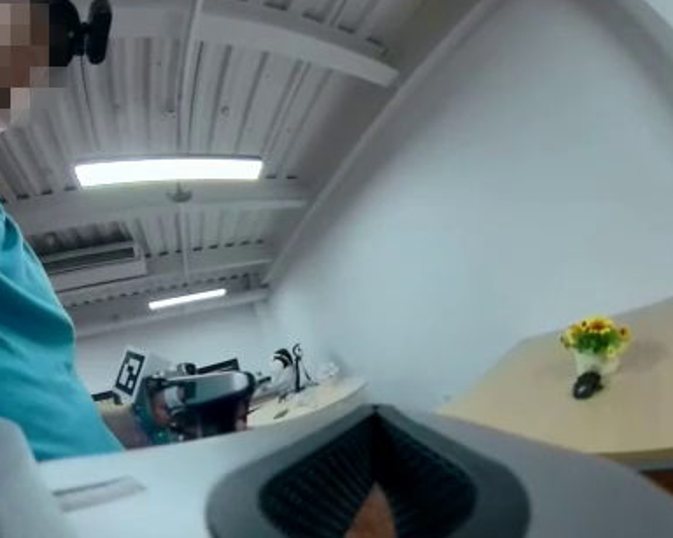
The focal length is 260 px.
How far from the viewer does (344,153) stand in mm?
2261

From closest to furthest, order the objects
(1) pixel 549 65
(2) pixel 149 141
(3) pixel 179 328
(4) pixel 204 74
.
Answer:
1. (1) pixel 549 65
2. (4) pixel 204 74
3. (2) pixel 149 141
4. (3) pixel 179 328

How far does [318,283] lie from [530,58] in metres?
2.92

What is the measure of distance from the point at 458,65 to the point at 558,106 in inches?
28.02

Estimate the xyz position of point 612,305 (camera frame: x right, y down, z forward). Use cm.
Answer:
(123.9, 15.2, 81.6)

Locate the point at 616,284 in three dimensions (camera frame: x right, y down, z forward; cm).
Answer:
(123.7, 5.3, 80.2)

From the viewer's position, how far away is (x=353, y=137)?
212.6 cm

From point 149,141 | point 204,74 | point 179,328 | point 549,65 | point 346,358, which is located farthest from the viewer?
point 179,328

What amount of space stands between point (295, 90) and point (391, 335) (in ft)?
7.05

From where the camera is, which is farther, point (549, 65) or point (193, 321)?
point (193, 321)

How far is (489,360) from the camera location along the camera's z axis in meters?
1.43

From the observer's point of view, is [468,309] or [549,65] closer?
[549,65]

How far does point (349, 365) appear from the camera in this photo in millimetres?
2932

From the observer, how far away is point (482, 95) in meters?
1.25

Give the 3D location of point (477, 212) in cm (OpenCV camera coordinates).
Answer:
(82.0, -34.1, 141.1)

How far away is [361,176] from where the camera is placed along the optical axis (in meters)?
2.29

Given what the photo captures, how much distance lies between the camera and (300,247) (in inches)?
141.40

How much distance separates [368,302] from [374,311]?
103mm

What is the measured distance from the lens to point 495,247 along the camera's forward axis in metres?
1.34

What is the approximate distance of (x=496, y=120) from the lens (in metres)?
1.21

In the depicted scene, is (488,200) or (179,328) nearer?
(488,200)

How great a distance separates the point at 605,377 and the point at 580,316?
677mm

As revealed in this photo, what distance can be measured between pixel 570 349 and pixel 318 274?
9.027ft
